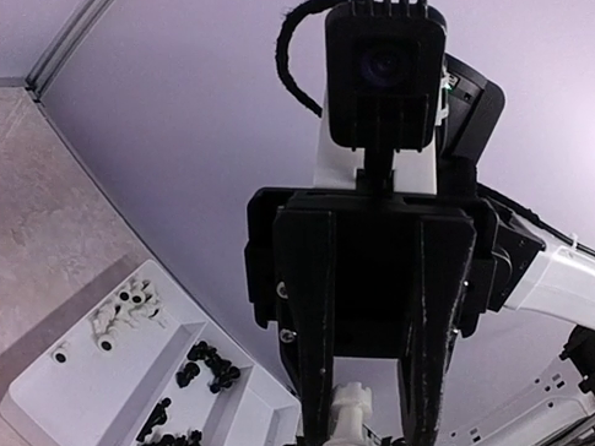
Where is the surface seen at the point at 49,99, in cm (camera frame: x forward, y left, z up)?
(62.3, 41.3, 20.7)

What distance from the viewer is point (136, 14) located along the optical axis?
0.569m

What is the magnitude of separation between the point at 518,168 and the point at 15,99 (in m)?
0.705

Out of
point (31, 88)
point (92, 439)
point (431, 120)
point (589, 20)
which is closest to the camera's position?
point (431, 120)

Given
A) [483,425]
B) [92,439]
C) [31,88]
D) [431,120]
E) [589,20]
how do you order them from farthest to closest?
[31,88], [589,20], [483,425], [92,439], [431,120]

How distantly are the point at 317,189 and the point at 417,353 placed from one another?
8.2 centimetres

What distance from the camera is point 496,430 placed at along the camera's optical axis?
1.248 feet

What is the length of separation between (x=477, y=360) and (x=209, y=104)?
22.08 inches

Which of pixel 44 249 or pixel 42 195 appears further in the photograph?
pixel 42 195

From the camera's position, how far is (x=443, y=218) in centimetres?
13.6

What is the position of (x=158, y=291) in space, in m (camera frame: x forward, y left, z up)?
(0.499, 0.167, -0.080)

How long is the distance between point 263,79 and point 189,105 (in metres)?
0.113

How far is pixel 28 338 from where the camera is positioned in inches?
12.91

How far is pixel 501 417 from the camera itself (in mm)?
385

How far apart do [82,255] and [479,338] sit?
1.860ft

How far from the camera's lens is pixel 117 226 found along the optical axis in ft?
1.783

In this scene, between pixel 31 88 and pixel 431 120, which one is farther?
pixel 31 88

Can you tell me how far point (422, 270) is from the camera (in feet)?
0.410

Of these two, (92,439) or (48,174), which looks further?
(48,174)

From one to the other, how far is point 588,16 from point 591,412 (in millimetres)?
504

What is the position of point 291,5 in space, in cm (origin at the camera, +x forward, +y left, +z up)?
(53.2, 1.3, 29.1)

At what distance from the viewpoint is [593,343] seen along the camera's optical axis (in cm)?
34.5

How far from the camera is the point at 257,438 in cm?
46.7
